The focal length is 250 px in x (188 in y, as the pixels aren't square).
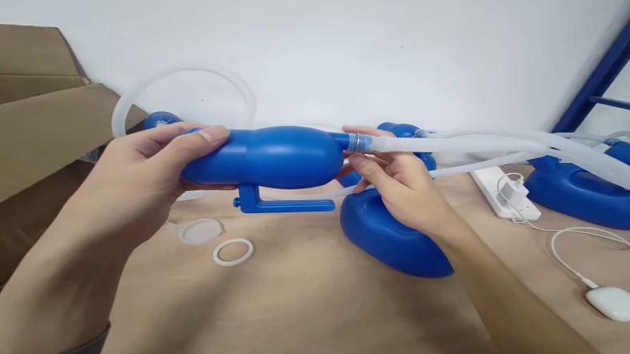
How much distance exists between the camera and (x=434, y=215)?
21.7cm

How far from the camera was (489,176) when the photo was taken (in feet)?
1.880

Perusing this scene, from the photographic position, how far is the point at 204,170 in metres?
0.187

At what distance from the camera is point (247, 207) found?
0.221 meters

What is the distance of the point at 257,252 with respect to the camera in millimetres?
426

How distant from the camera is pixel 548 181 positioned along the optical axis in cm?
48.9

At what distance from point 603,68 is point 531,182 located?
39.0 cm

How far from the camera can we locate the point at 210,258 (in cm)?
42.0

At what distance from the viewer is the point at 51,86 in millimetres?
496

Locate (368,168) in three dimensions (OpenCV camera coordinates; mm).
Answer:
(49, -10, 226)

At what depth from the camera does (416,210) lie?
218mm

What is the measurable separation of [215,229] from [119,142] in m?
0.316

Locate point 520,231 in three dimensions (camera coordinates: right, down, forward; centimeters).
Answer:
(38.1, 13.4, 44.3)

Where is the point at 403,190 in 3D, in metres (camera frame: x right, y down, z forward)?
(0.078, 0.015, 0.218)

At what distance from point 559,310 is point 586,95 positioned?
2.077ft

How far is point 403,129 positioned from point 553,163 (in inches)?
13.28
